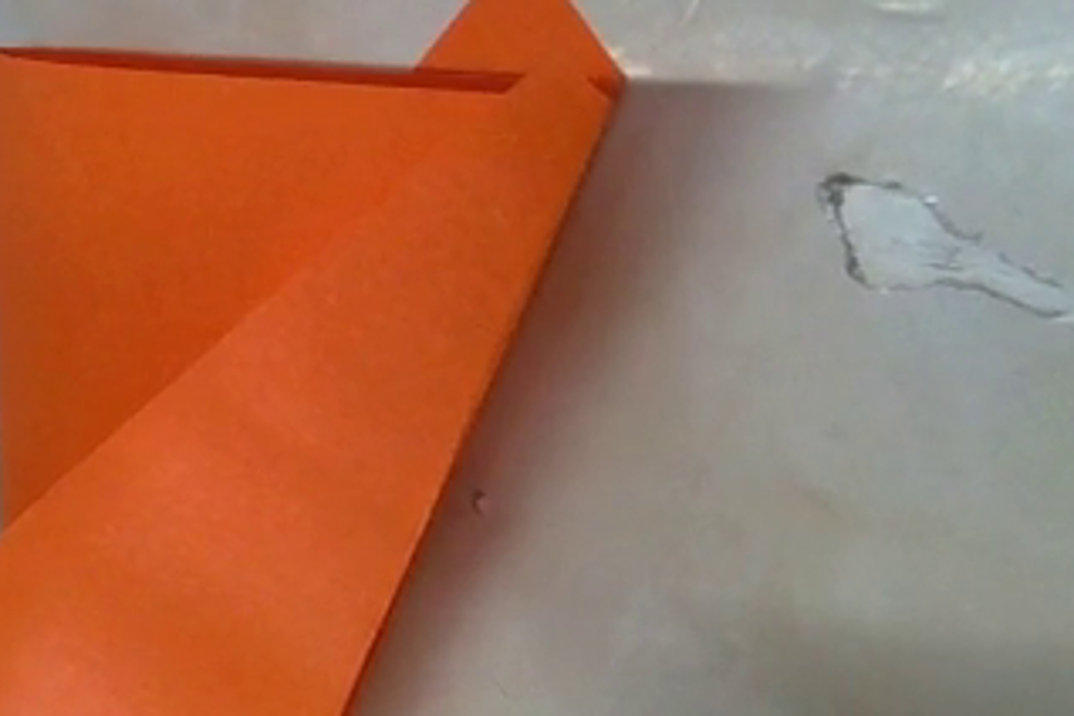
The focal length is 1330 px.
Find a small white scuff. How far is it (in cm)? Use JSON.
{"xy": [933, 251], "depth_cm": 8.5}
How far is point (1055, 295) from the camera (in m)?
0.080
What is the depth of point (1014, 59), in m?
0.080
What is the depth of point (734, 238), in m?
0.095
